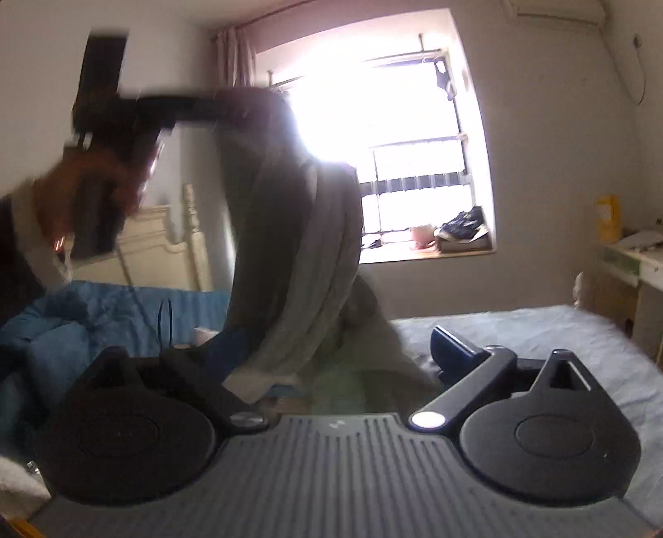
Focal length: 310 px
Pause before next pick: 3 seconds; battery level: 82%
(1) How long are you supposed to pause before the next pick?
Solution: I'm supposed to pause for 3 seconds.
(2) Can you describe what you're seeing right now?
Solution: I see a bedroom with a bed and a bright window, where a hand on the left holds a black device next to some hanging grey fabric, with my gripper at the bottom of the view.
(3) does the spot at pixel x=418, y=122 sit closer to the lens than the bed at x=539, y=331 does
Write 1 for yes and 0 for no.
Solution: 0
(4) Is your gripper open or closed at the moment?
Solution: It's open.
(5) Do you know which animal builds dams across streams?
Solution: Beavers build dams across streams.
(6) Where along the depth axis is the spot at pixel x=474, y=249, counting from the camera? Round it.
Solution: The spot at pixel x=474, y=249 sits about 7 ft away.
